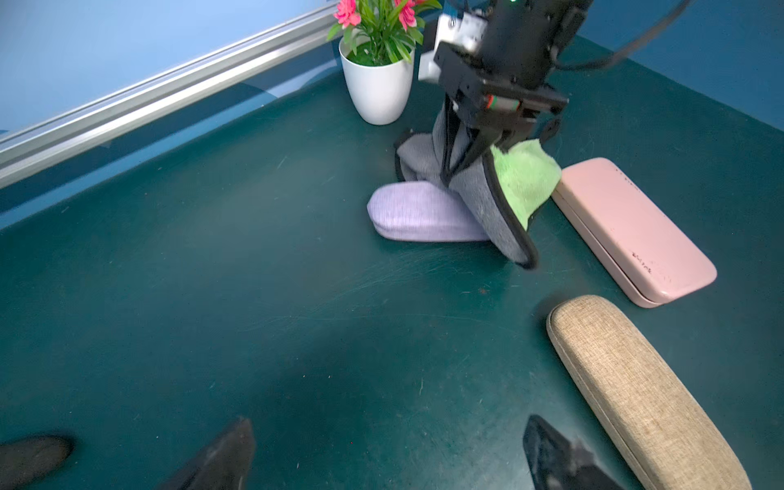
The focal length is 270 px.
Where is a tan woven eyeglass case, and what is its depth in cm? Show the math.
Pixel: (676, 451)
Opposite edges: (606, 431), (679, 379)
Size in the image = √((679 − 606)² + (431 − 379)²) = 90 px
Actual size ≈ 6.5 cm
Distance = focal length × actual size / size in the image = 270 × 6.5 / 90 = 19.5 cm
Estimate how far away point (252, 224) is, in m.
0.326
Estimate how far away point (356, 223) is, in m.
0.319
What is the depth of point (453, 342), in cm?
25.7
